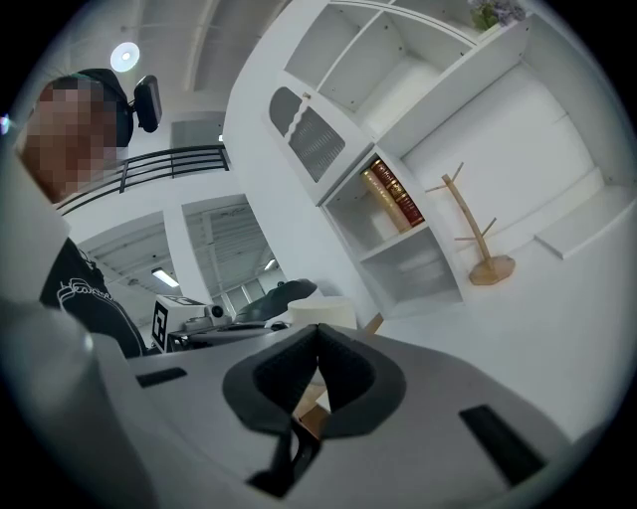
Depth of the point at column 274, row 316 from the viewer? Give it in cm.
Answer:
65.5 centimeters
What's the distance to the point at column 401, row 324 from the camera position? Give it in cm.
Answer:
40.2 centimeters
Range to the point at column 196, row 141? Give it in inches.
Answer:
98.2 inches
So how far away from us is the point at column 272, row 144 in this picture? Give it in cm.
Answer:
97.6 centimeters
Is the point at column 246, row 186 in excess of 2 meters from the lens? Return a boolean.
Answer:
False
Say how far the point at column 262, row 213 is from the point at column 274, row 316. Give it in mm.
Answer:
1090 millimeters
